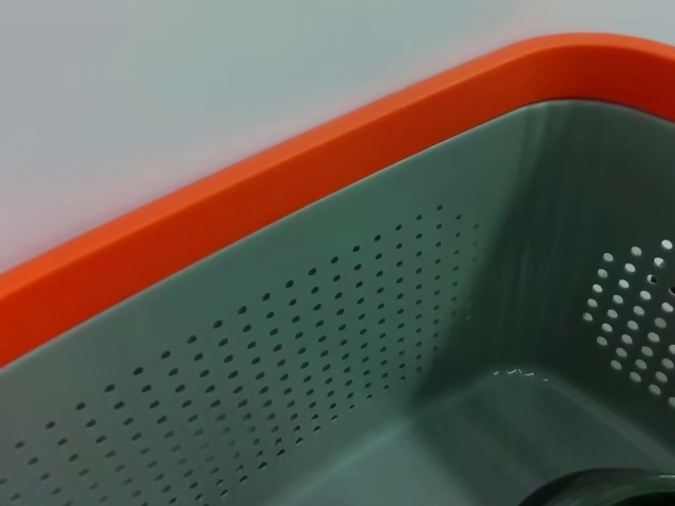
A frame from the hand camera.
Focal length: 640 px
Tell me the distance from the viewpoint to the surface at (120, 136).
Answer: 7.0 in
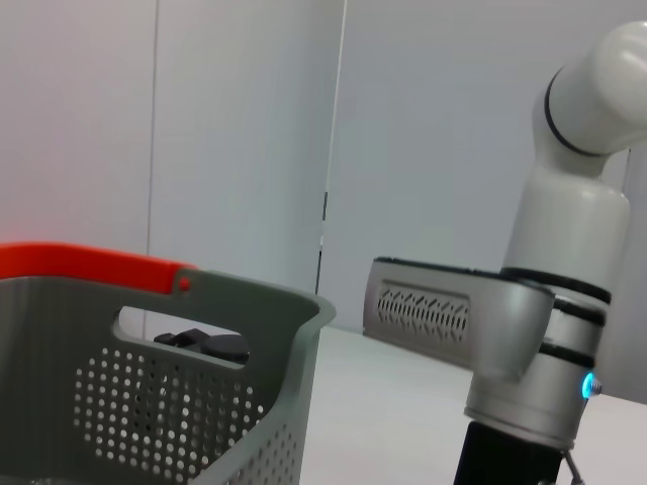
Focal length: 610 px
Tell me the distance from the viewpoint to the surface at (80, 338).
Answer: 17.8 in
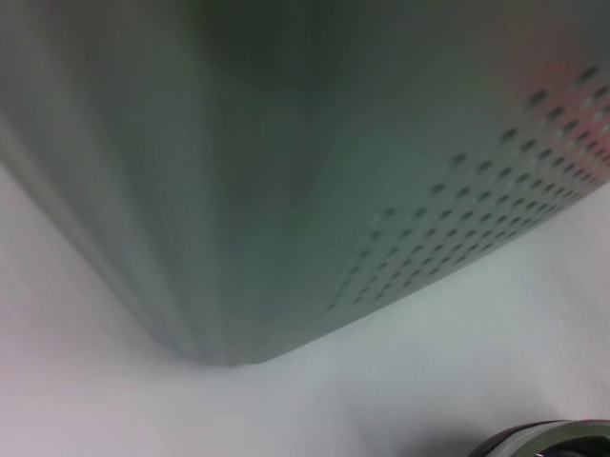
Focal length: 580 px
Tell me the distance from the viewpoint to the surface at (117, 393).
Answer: 7.7 in
